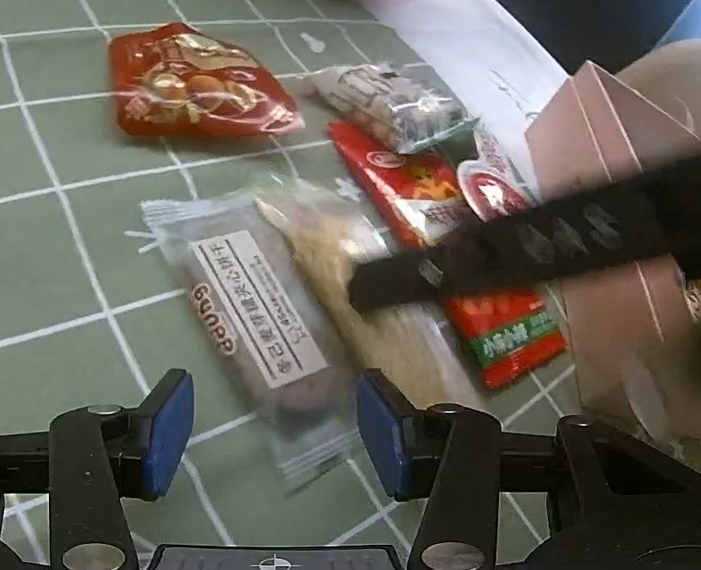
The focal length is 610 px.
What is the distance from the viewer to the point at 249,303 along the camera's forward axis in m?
0.201

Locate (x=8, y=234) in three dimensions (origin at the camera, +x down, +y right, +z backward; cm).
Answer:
(-1.5, -11.0, -17.4)

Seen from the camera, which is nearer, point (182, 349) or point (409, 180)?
point (182, 349)

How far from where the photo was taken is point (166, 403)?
0.110 m

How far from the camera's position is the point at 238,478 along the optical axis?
171 mm

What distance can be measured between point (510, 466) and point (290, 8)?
313 mm

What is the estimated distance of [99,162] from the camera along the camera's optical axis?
0.208 m

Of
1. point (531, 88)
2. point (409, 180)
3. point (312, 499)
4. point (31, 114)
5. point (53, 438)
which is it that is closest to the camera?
point (53, 438)

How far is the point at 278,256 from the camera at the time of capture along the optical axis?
0.217m

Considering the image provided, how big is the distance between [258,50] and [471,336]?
17.8cm

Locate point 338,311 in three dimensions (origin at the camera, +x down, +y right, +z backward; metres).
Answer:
(0.009, -0.004, -0.208)

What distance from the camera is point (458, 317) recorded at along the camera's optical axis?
0.798 ft

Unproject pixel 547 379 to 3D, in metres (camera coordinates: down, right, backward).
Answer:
(0.042, 0.087, -0.256)

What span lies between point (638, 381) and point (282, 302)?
0.157 m

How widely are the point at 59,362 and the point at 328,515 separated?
9.3 centimetres

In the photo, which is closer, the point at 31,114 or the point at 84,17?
the point at 31,114

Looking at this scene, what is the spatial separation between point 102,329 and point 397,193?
14.2cm

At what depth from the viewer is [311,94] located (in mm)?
292

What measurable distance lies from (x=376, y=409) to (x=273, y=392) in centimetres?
7.4

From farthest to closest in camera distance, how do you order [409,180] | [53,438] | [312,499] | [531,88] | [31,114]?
[531,88]
[409,180]
[31,114]
[312,499]
[53,438]

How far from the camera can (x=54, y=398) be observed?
15.6cm

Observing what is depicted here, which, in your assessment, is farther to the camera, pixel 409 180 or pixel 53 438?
pixel 409 180

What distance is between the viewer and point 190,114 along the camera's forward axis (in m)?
0.226
